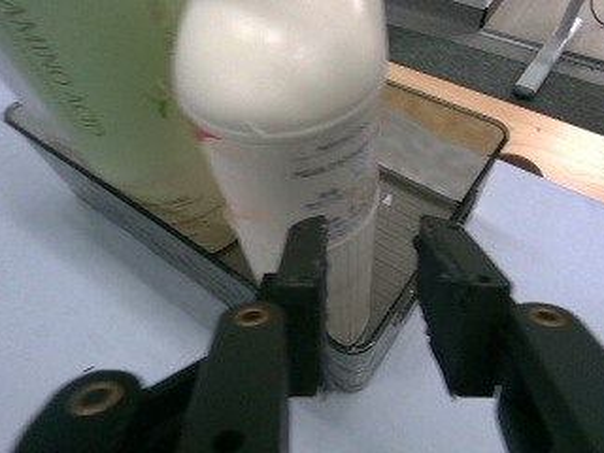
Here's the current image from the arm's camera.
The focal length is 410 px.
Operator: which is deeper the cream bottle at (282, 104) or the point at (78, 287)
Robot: The point at (78, 287)
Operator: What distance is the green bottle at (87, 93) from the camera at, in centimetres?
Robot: 16.7 cm
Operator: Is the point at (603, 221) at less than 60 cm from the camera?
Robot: Yes
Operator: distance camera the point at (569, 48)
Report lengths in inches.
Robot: 52.9 in
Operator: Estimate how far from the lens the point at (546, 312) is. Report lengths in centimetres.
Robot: 6.7 cm
